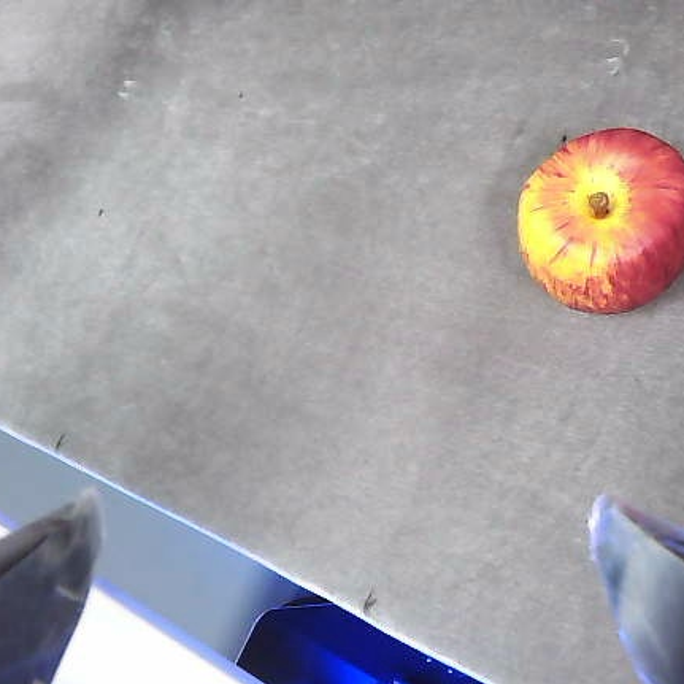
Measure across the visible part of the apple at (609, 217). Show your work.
True size: about 7.2 cm
Opposite edges: (609, 129), (609, 311)
Apparent size = 311 - 129 = 182 px
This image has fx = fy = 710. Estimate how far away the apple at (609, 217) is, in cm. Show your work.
Depth = focal length * true size / apparent size = 710 * 7.2 / 182 = 28.1 cm
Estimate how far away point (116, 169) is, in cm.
49.1
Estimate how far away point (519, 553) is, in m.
0.308
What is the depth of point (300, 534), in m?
0.350
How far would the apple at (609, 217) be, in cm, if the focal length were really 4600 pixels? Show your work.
Depth = focal length * true size / apparent size = 4600 * 7.2 / 182 = 182.0 cm
